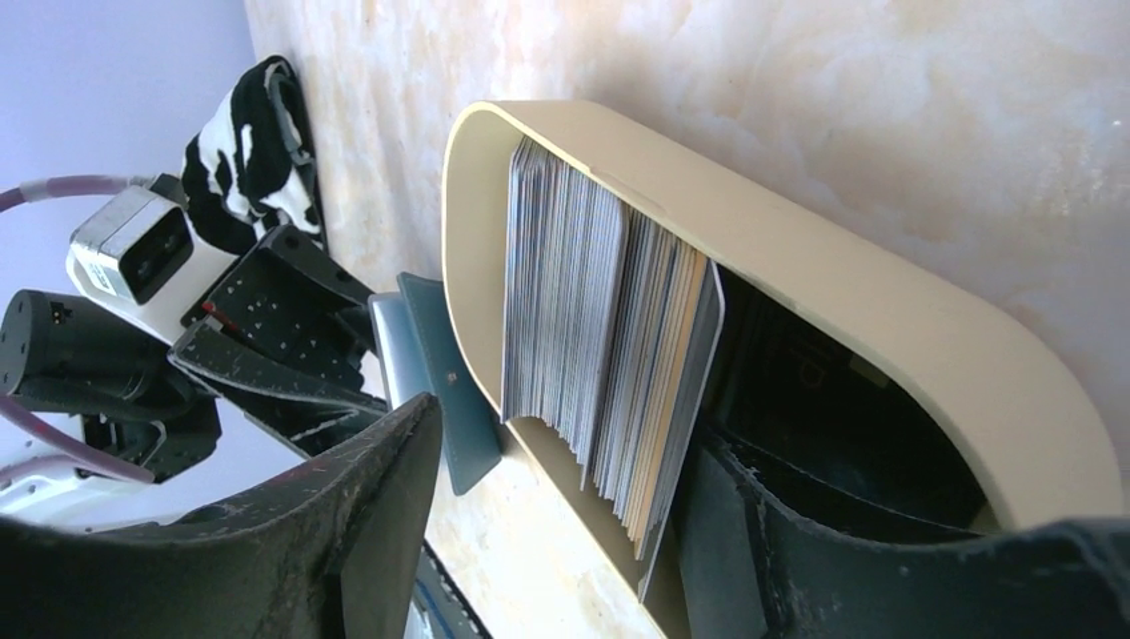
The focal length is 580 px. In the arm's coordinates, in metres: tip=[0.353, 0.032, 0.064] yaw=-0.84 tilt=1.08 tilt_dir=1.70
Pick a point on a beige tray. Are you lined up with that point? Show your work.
Beige tray: at (1002, 396)
Where the gripper would land, going straight down: (570, 396)
Offset right in the picture ≈ 0.089 m
Offset up in the picture ≈ 0.035 m
Picture right, in the arm's axes = (cos(yaw), sin(yaw)) = (cos(-0.84), sin(-0.84)) = (0.667, -0.745)
Picture up, in the arm's axes = (-sin(yaw), cos(yaw)) = (0.745, 0.667)
Move = offset right × picture right + offset up × picture up = 0.089 × (0.667, -0.745) + 0.035 × (0.745, 0.667) = (0.085, -0.043) m
Target = tip + move = (0.353, 0.032) + (0.085, -0.043) = (0.438, -0.011) m
Distance to move = √(0.085² + (-0.043)²) = 0.095 m
Lined up (within 0.02 m)? 0.095 ≥ 0.02, so no
